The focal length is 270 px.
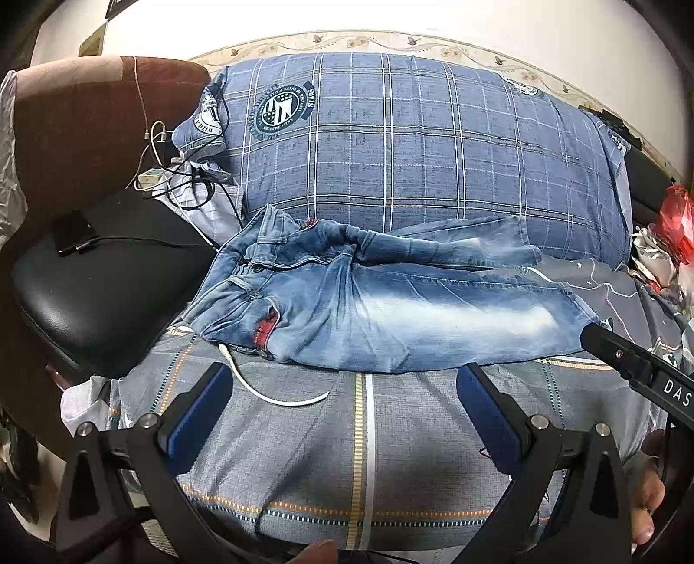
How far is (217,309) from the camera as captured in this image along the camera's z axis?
0.265 meters

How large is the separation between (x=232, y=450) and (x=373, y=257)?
1.011 ft

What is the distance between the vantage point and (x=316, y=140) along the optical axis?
48.0cm

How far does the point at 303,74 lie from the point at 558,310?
0.667 metres

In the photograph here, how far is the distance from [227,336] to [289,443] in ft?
0.412

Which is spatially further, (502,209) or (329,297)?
(502,209)

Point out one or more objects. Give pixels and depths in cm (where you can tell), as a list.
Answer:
- dark phone (72,232)
- jeans (391,317): 30.2 cm
- bed (360,456): 17.5 cm
- blue plaid pillow (412,143): 46.5 cm
- black chair (100,300)
- white cord (263,397)

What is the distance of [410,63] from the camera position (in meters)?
0.424

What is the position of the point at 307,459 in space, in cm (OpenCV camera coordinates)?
(-2.8, 13.4, 17.1)

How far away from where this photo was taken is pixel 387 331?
0.919 feet

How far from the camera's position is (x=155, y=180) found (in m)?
0.404

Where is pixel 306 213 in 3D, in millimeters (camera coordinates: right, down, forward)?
(-77, -146, 521)

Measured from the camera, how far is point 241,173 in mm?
506

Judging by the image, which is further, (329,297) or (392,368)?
(329,297)

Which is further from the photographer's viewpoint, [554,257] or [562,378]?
[554,257]

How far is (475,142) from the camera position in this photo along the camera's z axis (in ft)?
1.473

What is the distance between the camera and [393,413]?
0.206 m

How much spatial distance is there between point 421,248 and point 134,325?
0.410 metres
